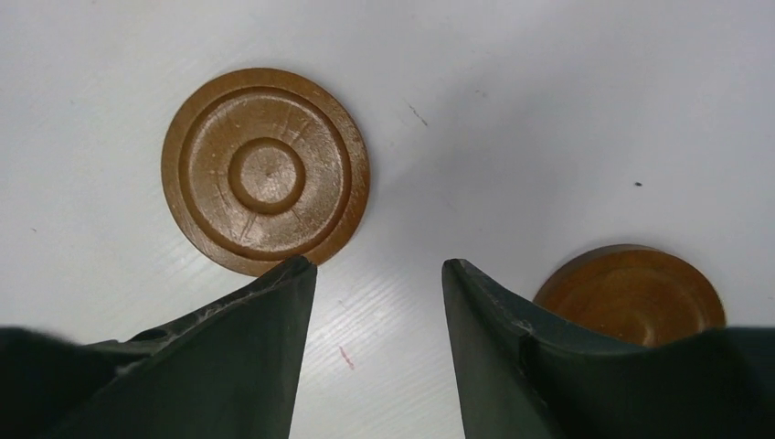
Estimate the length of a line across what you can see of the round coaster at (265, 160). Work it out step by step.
Real size: about 10.9 cm
Edge pixels: (164, 189), (364, 150)
Apparent size = sqrt((364 - 164)^2 + (189 - 150)^2) = 204 px
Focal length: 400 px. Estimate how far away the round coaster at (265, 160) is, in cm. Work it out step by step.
Distance = focal length * real size / apparent size = 400 * 10.9 / 204 = 21.4 cm
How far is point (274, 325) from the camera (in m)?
0.10
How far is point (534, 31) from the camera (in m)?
0.20
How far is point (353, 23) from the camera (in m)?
0.20
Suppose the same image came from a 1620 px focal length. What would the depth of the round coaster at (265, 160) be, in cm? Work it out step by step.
Distance = focal length * real size / apparent size = 1620 * 10.9 / 204 = 86.6 cm
